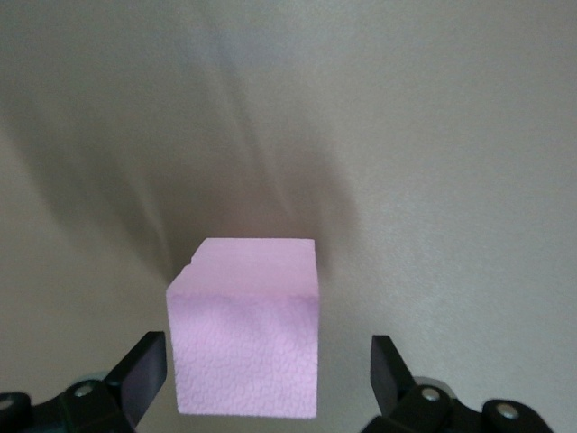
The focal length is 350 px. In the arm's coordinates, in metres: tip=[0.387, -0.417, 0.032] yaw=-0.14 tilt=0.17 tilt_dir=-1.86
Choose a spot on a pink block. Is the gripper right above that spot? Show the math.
Pink block: at (245, 337)
Spot straight below the gripper: (269, 352)
Gap right in the image ≈ -0.006 m
Gap up in the image ≈ 0.025 m
Image right, in the arm's axes = (cos(yaw), sin(yaw)) = (cos(-0.14), sin(-0.14)) = (0.990, -0.140)
Image up, in the arm's axes = (-sin(yaw), cos(yaw)) = (0.140, 0.990)
Move = gap right * image right + gap up * image up = -0.006 * (0.990, -0.140) + 0.025 * (0.140, 0.990) = (-0.002, 0.026) m
New position = tip + move = (0.387, -0.417) + (-0.002, 0.026) = (0.385, -0.391) m
Distance to move = sqrt((-0.002)^2 + 0.026^2) = 0.026 m
Lined up (within 0.02 m)? 0.026 >= 0.02, so no
